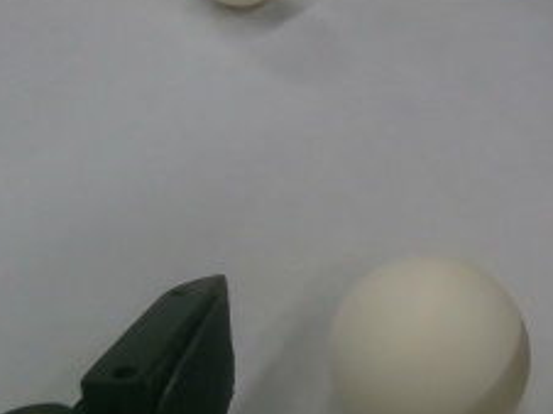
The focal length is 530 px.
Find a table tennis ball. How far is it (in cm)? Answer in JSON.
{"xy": [429, 336], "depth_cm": 9.3}
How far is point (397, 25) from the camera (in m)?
0.214
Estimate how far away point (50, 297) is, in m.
0.125
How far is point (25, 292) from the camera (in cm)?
12.5
